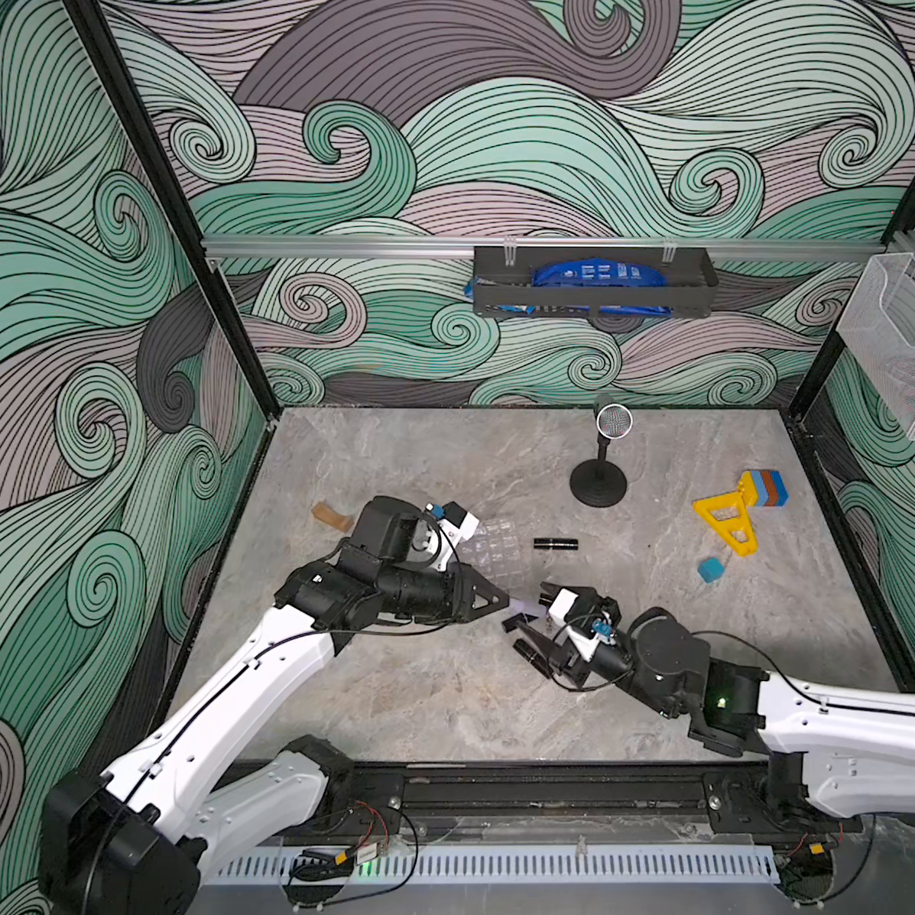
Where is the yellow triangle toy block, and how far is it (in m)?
(729, 514), 1.065 m
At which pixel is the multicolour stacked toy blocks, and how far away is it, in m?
(770, 488), 1.070 m
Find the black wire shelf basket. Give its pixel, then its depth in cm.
(516, 282), 95.9 cm
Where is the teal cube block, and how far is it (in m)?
(711, 570), 0.972 m
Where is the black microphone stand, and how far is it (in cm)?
(598, 482), 109.2 cm
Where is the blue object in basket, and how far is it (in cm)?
(573, 274), 94.5 cm
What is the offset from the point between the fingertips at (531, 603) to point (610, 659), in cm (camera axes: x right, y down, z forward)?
8.5, 3.9, -8.4
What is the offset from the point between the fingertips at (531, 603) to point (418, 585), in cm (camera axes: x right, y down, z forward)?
-13.1, -4.0, -7.1
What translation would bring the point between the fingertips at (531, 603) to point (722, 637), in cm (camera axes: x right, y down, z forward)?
20.0, 0.7, -11.0
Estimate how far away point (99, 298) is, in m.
0.763
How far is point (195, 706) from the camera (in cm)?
44.2
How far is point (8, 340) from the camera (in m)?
0.622
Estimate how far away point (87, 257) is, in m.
0.741
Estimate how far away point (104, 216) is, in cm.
77.3
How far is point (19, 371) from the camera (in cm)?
63.6
